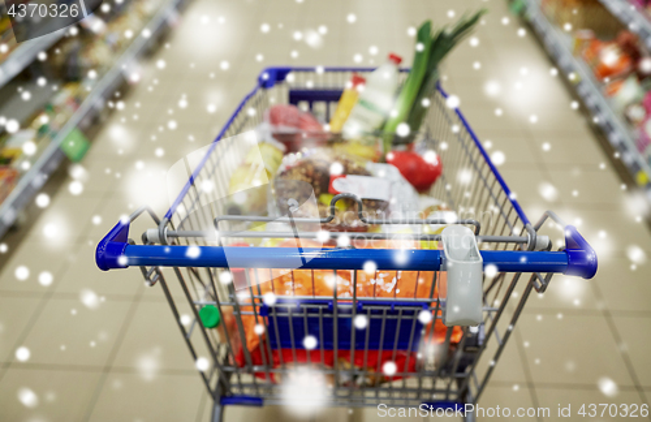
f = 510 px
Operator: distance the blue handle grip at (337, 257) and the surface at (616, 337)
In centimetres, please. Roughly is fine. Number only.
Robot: 82
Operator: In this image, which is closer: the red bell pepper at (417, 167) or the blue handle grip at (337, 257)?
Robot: blue handle grip
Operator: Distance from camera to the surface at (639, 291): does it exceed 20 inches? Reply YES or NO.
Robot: YES
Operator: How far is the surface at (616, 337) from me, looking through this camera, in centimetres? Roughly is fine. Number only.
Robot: 106
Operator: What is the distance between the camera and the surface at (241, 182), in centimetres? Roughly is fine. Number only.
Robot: 82
